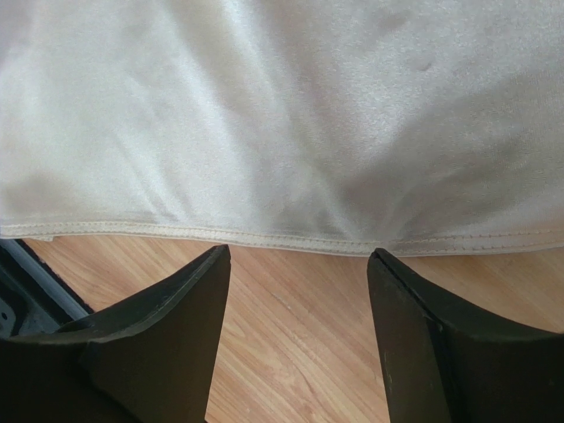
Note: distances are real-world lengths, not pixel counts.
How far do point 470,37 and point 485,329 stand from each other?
95 millimetres

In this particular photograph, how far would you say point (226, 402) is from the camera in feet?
0.76

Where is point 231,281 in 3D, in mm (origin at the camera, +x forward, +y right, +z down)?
(196, -26, 36)

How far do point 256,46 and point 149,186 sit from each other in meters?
0.09

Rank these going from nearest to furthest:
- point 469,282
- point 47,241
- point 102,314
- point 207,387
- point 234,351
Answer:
point 102,314 < point 207,387 < point 469,282 < point 234,351 < point 47,241

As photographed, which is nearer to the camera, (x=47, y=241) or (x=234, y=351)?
(x=234, y=351)

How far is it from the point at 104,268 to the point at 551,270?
23.3 cm

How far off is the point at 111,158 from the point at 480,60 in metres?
0.18

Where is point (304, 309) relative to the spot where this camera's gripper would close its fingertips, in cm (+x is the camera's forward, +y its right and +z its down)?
(3.2, 0.5, 3.0)

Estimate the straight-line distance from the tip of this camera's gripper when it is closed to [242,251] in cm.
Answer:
4.4

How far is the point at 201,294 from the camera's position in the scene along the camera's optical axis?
0.11 meters

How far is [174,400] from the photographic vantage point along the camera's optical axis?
88 millimetres

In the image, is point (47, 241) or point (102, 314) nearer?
point (102, 314)

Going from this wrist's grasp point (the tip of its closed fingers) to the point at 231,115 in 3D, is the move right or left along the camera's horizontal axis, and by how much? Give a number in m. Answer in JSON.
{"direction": "left", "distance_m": 0.027}

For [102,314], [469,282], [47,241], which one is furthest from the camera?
[47,241]

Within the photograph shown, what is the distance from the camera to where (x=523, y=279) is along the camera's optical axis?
134mm

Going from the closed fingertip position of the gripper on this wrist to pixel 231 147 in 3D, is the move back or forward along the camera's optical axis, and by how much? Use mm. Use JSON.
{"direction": "forward", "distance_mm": 19}

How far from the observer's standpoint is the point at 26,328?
295 mm

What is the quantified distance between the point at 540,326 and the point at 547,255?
0.097 ft

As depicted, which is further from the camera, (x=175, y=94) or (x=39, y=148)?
(x=39, y=148)

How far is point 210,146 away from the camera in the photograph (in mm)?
174

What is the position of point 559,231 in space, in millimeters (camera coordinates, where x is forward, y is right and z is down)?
(124, 94, 7)

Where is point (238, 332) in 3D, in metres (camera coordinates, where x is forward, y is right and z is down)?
(0.206, -0.023, 0.065)

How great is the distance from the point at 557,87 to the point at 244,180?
0.396ft

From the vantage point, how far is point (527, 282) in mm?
134

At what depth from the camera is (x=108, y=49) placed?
0.590 ft

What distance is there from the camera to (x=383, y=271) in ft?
0.38
